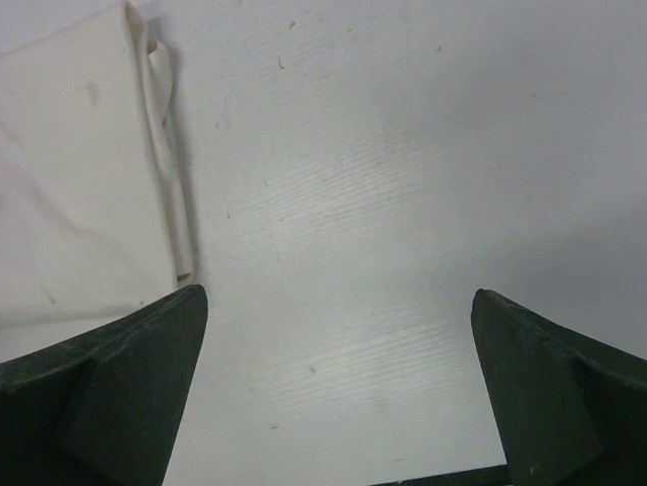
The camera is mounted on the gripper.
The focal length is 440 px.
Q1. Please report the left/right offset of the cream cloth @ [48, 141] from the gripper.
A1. left: 243 mm

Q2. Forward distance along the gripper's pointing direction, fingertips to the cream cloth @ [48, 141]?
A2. 213 mm

